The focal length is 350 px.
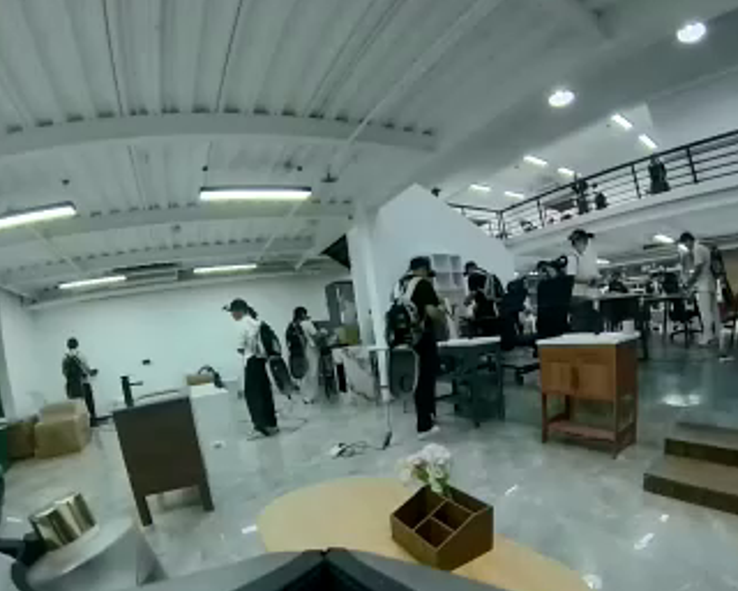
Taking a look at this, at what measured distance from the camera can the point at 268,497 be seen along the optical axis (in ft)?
6.141

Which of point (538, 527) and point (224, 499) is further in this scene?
point (224, 499)

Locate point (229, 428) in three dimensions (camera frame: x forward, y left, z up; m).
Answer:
(3.187, 1.427, -1.324)

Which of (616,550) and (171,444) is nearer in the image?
(616,550)

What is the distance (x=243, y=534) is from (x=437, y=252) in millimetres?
4608

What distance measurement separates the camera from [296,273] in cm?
523.4

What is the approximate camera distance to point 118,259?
440.3 centimetres

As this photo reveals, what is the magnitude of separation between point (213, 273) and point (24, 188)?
2.749 metres

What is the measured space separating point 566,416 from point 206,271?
4773mm

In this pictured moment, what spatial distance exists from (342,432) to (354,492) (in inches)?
89.19

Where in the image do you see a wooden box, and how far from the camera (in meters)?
[441, 529], 0.625 meters

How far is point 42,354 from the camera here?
385.8 centimetres

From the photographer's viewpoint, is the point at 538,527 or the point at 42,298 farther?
the point at 42,298

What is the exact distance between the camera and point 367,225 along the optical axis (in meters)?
4.783

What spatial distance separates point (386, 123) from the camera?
3.142 m

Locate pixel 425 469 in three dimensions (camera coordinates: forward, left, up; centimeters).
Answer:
(76.8, -14.6, -41.2)

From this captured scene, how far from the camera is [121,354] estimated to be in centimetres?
422.2

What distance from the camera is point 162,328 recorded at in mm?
4496
